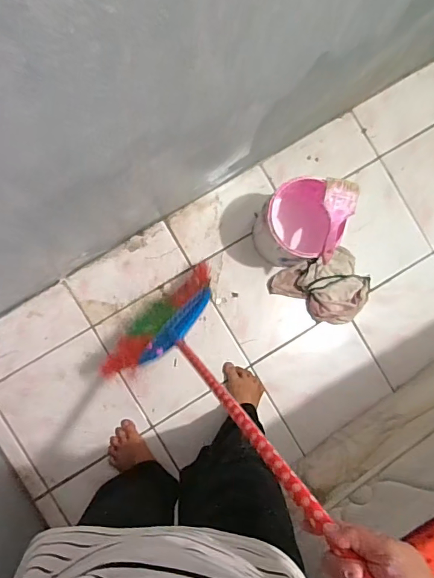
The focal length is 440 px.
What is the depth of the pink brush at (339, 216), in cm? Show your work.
Edges: (337, 179), (326, 261)
Physical size parallel to the image plane ≈ 17.9 cm
Size in pixels = √((337 − 326)² + (261 − 179)²) = 83 px
Depth = focal length × physical size ÷ size in pixels = 440 × 17.9 ÷ 83 = 94.9 cm
